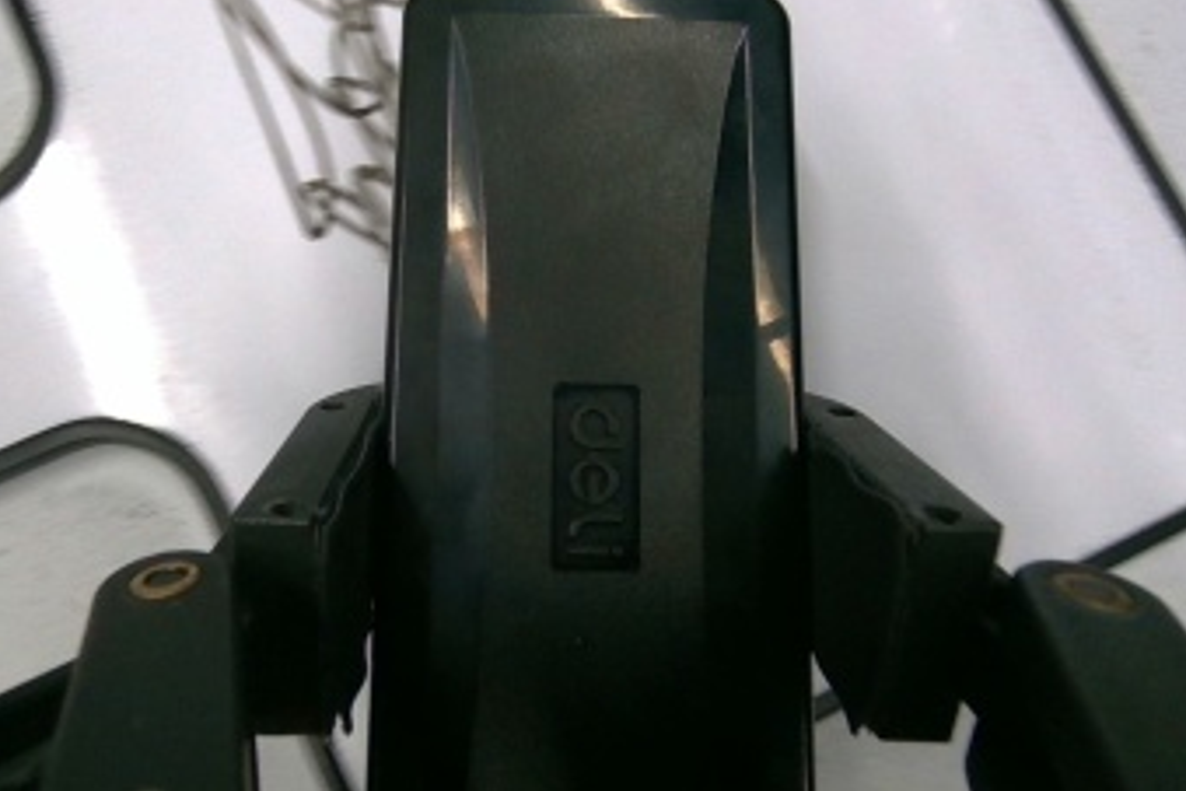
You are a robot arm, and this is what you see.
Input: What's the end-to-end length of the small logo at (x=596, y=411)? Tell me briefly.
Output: Estimated 1.8 centimetres.
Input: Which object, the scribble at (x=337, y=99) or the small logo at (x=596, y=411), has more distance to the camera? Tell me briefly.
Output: Probably the scribble.
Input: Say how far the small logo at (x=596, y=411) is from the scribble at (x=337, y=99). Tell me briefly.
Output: I'd say 7.4 centimetres.
